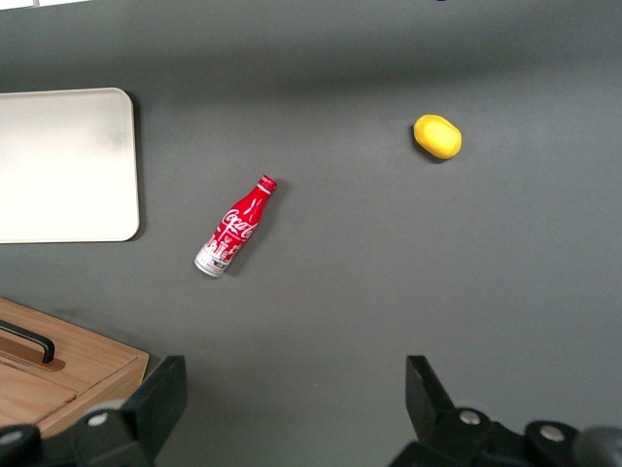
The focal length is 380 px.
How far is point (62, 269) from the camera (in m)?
0.686
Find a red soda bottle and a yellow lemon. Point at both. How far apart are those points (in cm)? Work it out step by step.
Red soda bottle: pixel (238, 224), depth ≈ 61.3 cm
Yellow lemon: pixel (437, 135), depth ≈ 59.0 cm
Difference across the image ≈ 34.8 cm
Depth difference = 61.3 - 59.0 = 2.3 cm
Total distance = sqrt(difference across the image^2 + depth difference^2) = sqrt(34.8^2 + 2.3^2) = 34.9 cm
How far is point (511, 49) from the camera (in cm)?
60.5
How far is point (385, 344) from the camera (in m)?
0.656
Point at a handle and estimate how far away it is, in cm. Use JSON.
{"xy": [14, 330], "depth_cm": 57.9}
